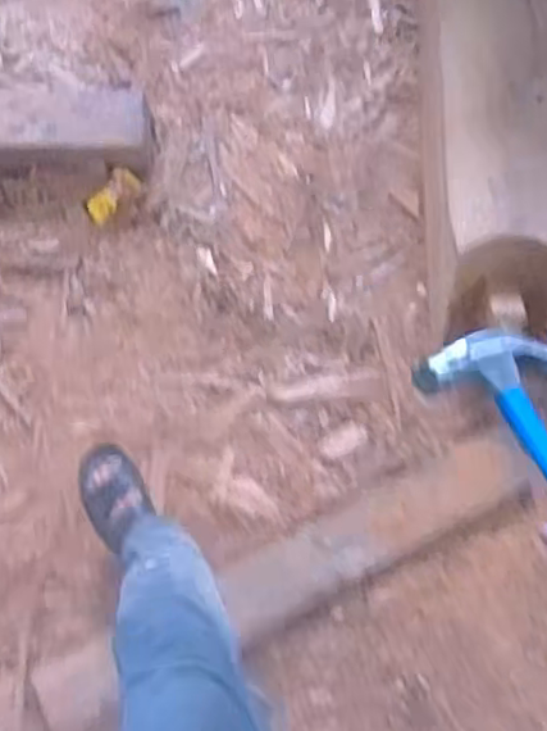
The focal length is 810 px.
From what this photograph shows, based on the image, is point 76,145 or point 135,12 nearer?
point 76,145

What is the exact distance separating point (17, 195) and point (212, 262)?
1.292 feet

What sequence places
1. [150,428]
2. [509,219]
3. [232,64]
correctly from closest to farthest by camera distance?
[509,219], [150,428], [232,64]

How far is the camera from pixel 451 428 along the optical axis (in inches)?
54.81

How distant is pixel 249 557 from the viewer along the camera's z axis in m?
1.32

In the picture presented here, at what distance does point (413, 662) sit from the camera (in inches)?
51.74

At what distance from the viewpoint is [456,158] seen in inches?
51.60

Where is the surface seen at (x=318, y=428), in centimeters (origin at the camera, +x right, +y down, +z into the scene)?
(7.7, 10.8, 139.9)

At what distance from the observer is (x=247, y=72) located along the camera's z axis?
5.299 ft

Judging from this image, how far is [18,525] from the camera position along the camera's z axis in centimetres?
136.0

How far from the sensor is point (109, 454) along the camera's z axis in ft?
4.18

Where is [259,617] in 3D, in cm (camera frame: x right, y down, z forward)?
(-2.3, 39.5, 130.3)

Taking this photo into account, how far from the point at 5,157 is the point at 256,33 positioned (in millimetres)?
585

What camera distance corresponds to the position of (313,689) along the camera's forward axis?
1293mm

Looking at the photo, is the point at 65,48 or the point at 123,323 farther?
the point at 65,48

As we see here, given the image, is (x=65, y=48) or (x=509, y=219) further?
(x=65, y=48)

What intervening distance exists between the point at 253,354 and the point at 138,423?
0.23m

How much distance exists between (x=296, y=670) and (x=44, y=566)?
440 millimetres

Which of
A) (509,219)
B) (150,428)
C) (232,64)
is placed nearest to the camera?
(509,219)

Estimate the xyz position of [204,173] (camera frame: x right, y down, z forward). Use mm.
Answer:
(-133, -368, 1527)

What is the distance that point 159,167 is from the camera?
59.58 inches

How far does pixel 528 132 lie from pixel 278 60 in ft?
1.88
